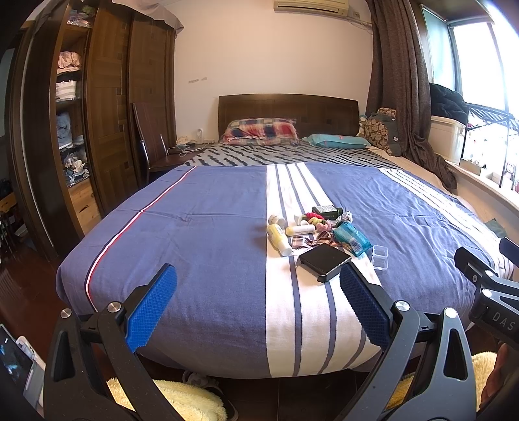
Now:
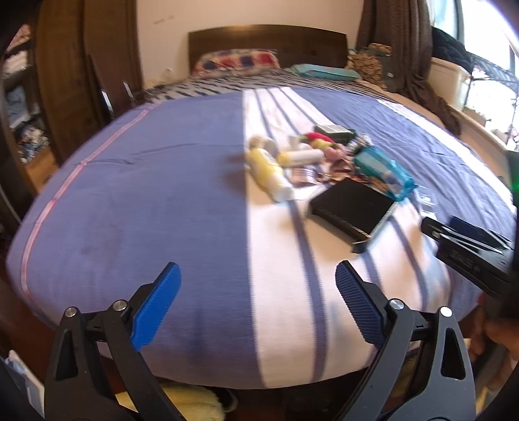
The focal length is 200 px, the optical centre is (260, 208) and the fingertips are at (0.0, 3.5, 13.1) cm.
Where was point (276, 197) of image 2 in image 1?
[282, 253]
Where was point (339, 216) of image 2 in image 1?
[313, 264]
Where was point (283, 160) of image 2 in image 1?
[289, 231]
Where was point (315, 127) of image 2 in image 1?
[313, 207]
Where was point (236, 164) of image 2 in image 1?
[260, 232]
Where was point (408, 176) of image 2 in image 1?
[368, 240]
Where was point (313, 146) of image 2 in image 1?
[310, 222]
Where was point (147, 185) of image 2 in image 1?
[200, 238]
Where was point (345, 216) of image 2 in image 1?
[317, 264]
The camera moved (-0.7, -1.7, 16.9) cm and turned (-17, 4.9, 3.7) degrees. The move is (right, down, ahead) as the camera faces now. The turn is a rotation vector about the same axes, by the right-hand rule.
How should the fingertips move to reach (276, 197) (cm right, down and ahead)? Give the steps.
Same point in image 1: (282, 253)
Lens distortion: too large to triangulate
Depth by eye ≈ 21.1 cm
Right of the camera = (x − centre x) × depth / focal length = (276 − 260) × 21.1 / 200 = 1.7 cm
Down from the camera = (y − centre y) × depth / focal length = (197 − 208) × 21.1 / 200 = -1.2 cm
Offset = (right, down, depth) − fingertips = (1.7, -1.2, 21.1) − (0.0, 3.5, 13.1) = (1.7, -4.7, 8.0) cm
If I closed now, would that point be between the fingertips? no
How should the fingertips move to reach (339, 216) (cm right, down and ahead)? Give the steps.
Same point in image 1: (313, 264)
Lens distortion: small
Without the rotation = (313, 264) rotated by (17, -4.9, -3.7) degrees = (295, 200)
Disparity in x = 295 − 339 = -44 px
Pixels from centre = 295 − 260 = 35 px
Depth = (focal length × move right − pixels from centre × move ahead) / disparity = (200 × (-0.7) − 35 × 16.9) / (-44) = (-140 − 591.5) / (-44) = -731.5 / (-44) = 16.6 cm
Right of the camera ≈ 6.9 cm
Down from the camera ≈ 0.6 cm
Offset = (right, down, depth) − fingertips = (6.9, 0.6, 16.6) − (0.0, 3.5, 13.1) = (6.9, -2.9, 3.5) cm
If I closed now, would that point be between the fingertips? no
